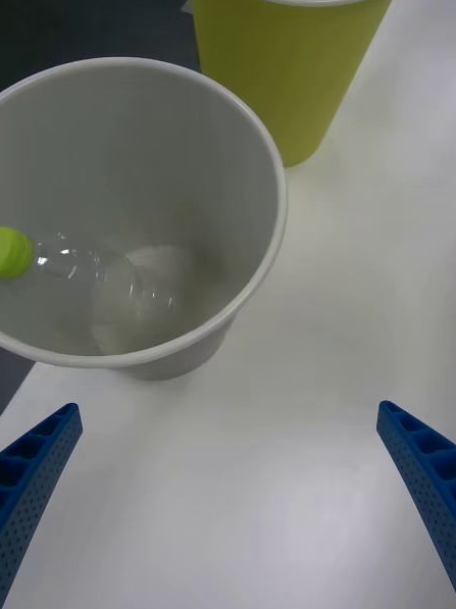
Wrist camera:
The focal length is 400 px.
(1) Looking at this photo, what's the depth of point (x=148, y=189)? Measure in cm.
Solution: It's 37.4 cm away.
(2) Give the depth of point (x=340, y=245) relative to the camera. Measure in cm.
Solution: The camera is 48.7 cm from point (x=340, y=245).
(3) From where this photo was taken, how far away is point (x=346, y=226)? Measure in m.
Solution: Looks like 0.495 m.
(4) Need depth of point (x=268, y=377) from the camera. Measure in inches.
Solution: Close to 17.0 in.
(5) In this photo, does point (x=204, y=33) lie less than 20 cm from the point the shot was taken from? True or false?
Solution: False
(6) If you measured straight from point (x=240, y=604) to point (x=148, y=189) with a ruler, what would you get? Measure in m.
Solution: Roughly 0.391 m in a straight line.
